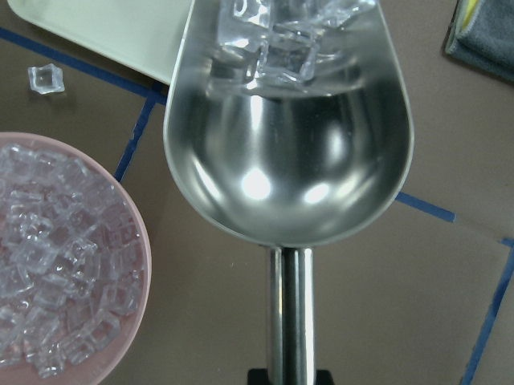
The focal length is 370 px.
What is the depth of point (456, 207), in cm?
37.4
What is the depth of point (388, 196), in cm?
13.6
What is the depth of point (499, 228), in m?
0.38
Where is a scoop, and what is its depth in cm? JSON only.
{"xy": [293, 168], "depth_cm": 14.9}
